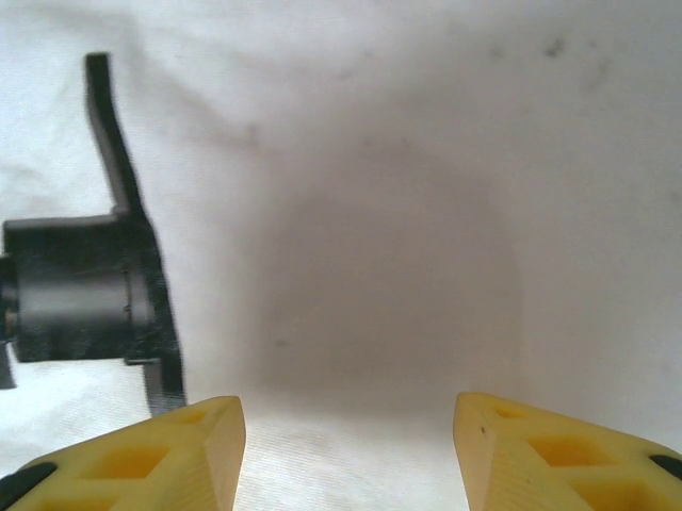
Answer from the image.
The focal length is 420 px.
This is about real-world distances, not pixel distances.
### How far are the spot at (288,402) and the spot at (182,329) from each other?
My estimate is 3.5cm.

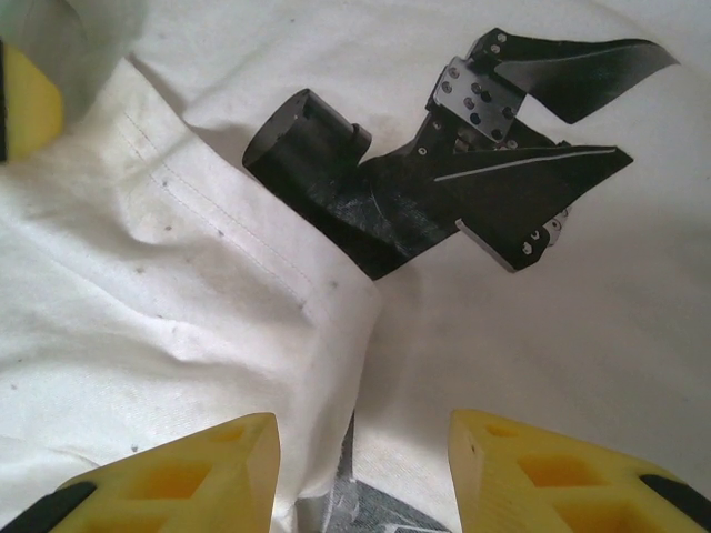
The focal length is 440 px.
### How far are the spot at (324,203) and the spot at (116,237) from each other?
My estimate is 6.7cm.

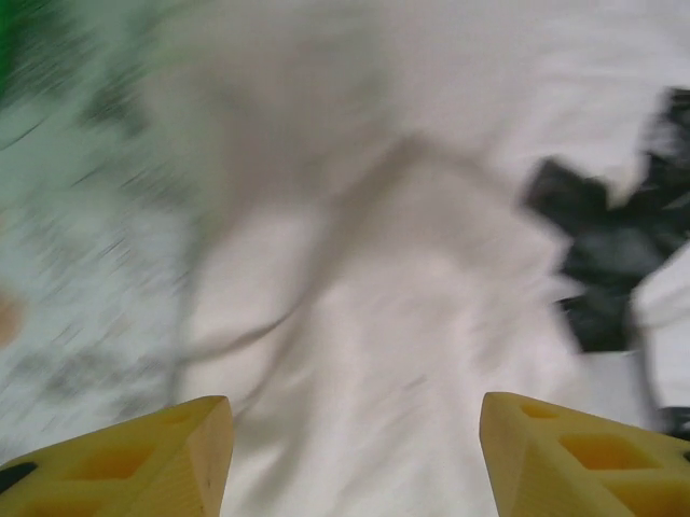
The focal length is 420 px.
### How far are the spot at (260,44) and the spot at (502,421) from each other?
My estimate is 17.1cm.

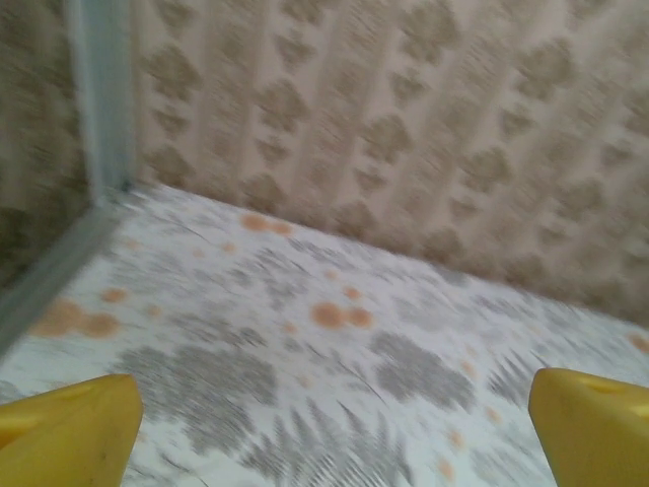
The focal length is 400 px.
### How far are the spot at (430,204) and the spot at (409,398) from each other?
My estimate is 27.2cm.

